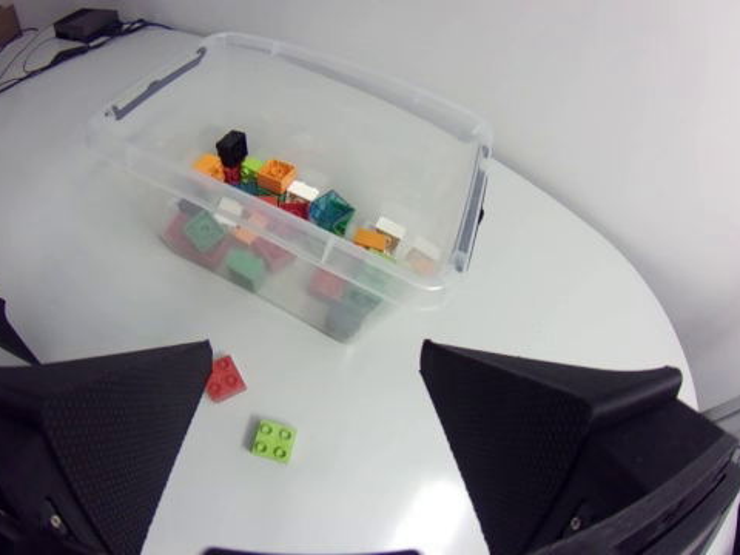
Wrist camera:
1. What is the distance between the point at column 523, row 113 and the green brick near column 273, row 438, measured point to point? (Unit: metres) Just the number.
0.54
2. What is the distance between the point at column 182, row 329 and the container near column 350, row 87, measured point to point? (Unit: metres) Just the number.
0.28
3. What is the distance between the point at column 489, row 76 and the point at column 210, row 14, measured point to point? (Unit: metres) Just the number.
0.58
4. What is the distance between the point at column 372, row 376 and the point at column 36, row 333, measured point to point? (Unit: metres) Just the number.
0.36
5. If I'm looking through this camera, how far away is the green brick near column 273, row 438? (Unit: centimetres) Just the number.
26
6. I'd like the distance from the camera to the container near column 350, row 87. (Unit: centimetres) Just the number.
28
